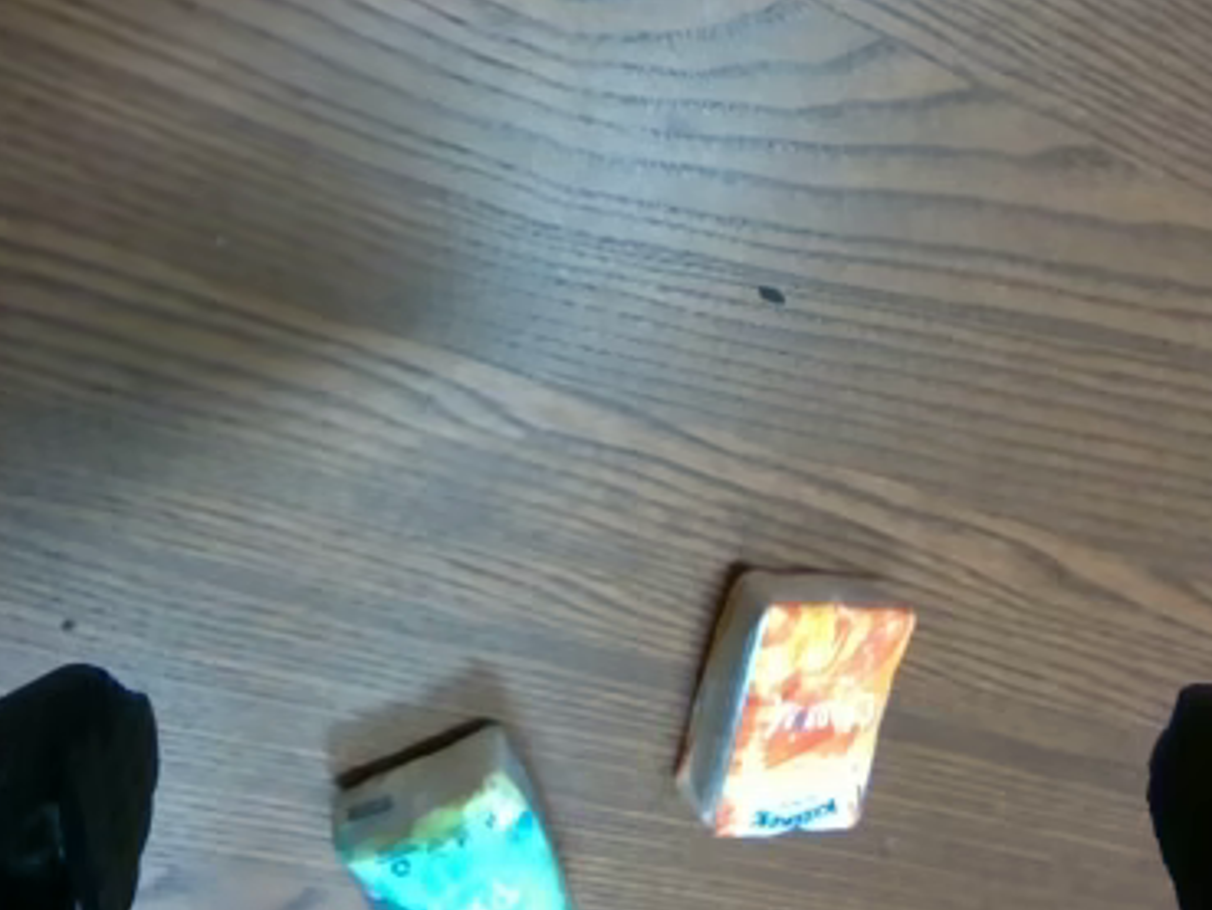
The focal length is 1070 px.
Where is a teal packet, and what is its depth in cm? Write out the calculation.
Location: (435, 826)
Edge pixels: (367, 889), (544, 830)
Apparent size = sqrt((544 - 367)^2 + (889 - 830)^2) = 187 px
Physical size: about 4.8 cm
Distance from the camera = focal length * physical size / apparent size = 1070 * 4.8 / 187 = 27.5 cm
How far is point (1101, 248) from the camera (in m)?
0.332
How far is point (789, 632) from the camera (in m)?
0.301
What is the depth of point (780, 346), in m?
0.308
